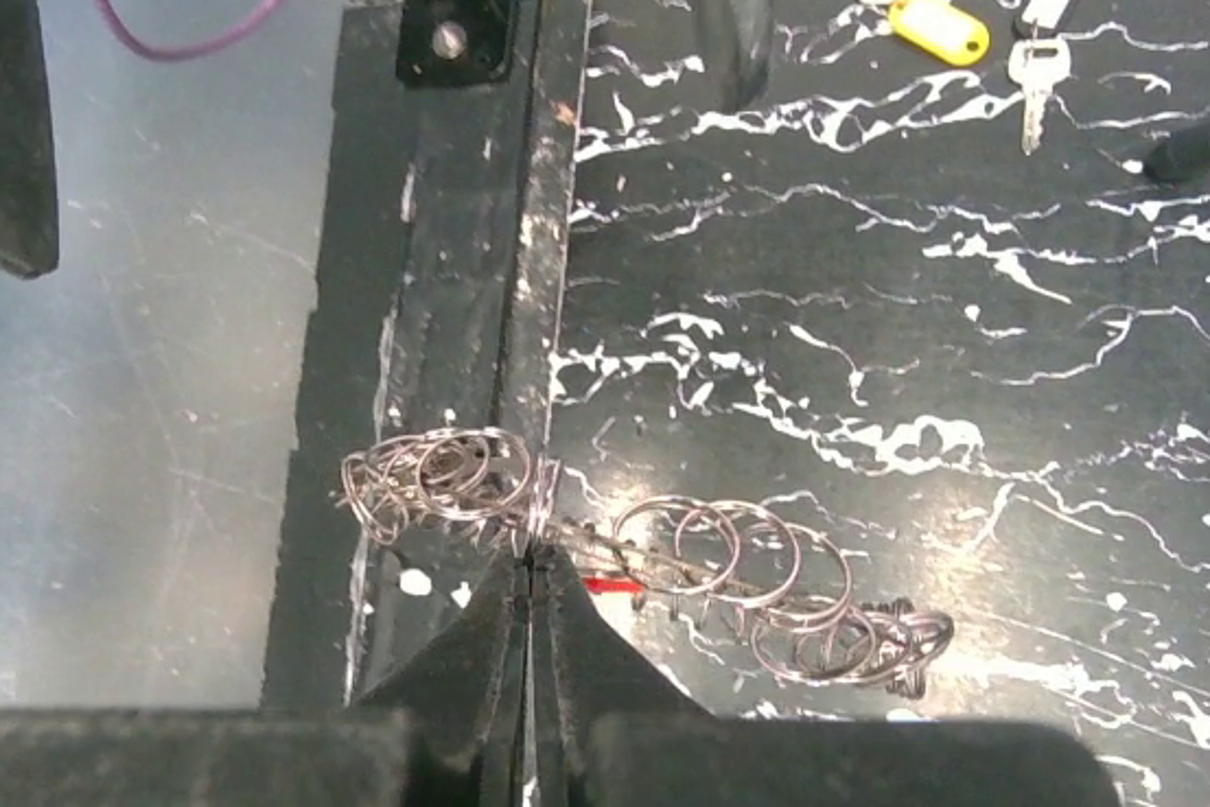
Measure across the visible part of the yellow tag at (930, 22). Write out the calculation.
Actual size ≈ 5.0 cm
Endpoints: (895, 2), (986, 54)
Apparent size = sqrt((986 - 895)^2 + (54 - 2)^2) = 105 px
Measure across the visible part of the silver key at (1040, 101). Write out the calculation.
Actual size ≈ 4.9 cm
Endpoints: (1040, 40), (1040, 143)
Apparent size = 143 - 40 = 103 px
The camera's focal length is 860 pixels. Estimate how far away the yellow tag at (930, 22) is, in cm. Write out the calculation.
Distance = focal length * actual size / apparent size = 860 * 5.0 / 105 = 41.0 cm
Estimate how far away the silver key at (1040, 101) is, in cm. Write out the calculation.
Distance = focal length * actual size / apparent size = 860 * 4.9 / 103 = 40.9 cm
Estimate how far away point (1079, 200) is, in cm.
37.7
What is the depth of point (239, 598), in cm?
48.8
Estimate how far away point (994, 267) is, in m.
0.38
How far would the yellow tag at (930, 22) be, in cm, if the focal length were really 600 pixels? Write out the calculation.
Distance = focal length * actual size / apparent size = 600 * 5.0 / 105 = 28.6 cm
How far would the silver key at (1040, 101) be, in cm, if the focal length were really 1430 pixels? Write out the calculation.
Distance = focal length * actual size / apparent size = 1430 * 4.9 / 103 = 68.0 cm
